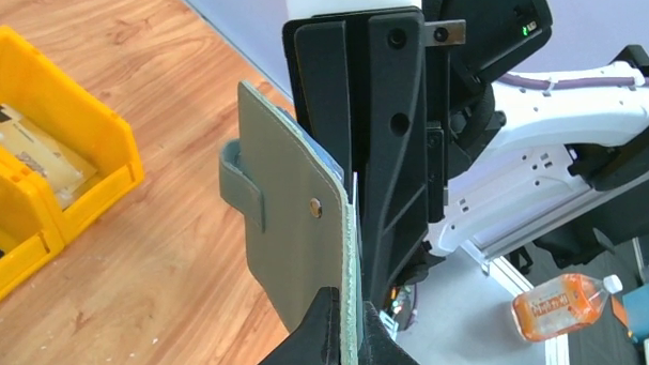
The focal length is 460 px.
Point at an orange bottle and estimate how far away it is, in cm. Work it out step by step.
Location: (559, 307)
Edge pixels: (516, 319), (621, 286)
Span in the image = sqrt((621 - 516)**2 + (319 - 286)**2) = 110 px
Real span ~ 19.7 cm
Distance = focal length * real span / span in the image = 460 * 19.7 / 110 = 82.4 cm
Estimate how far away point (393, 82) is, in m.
0.183
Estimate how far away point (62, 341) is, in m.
0.413
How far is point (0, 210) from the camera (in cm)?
39.9
